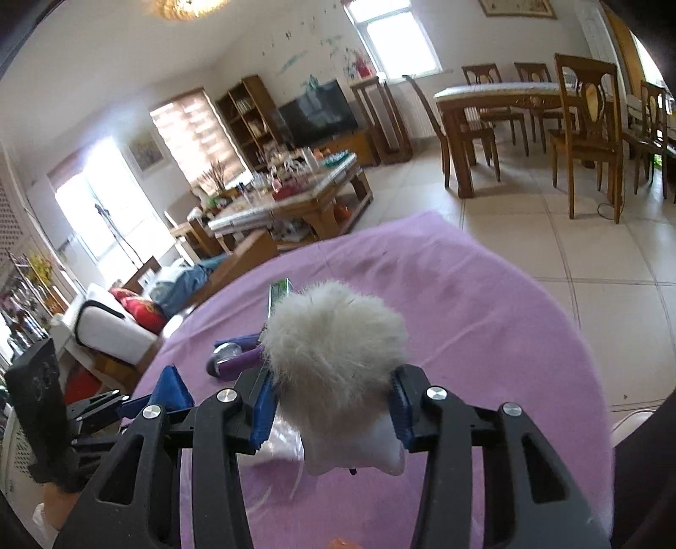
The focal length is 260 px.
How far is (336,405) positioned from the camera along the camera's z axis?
0.088 m

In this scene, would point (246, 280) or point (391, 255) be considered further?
point (246, 280)

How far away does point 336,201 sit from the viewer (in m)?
2.264

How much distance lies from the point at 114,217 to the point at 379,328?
3808 millimetres

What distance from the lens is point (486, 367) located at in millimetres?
166

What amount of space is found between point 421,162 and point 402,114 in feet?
2.730

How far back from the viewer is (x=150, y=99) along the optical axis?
97.05 inches

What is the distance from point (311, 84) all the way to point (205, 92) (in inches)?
77.37

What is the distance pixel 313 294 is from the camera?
0.104 metres

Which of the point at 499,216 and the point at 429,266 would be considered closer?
the point at 429,266

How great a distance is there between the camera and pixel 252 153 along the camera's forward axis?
13.328 feet

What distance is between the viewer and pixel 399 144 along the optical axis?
9.321ft

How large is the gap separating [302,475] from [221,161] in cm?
454.8

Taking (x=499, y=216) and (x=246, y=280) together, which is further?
(x=499, y=216)

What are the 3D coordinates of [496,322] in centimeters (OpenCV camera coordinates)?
(13.8, 3.3, 18.8)

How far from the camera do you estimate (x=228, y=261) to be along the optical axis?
109.8 cm

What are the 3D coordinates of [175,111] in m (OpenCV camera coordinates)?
(-2.498, -2.724, 2.888)
